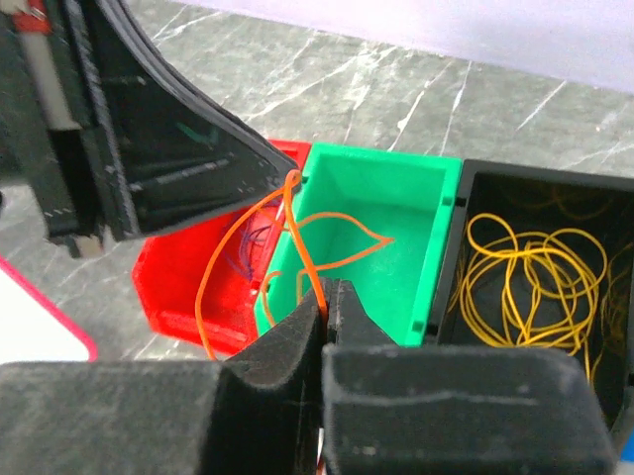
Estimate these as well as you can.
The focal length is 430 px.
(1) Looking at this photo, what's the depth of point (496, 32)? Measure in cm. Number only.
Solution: 38.0
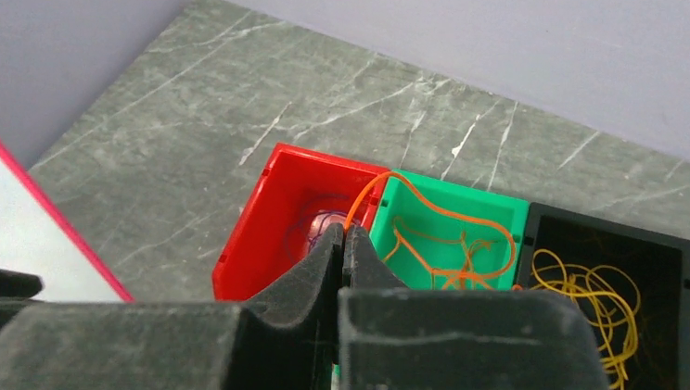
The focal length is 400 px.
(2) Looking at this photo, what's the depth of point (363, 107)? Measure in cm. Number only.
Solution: 49.7
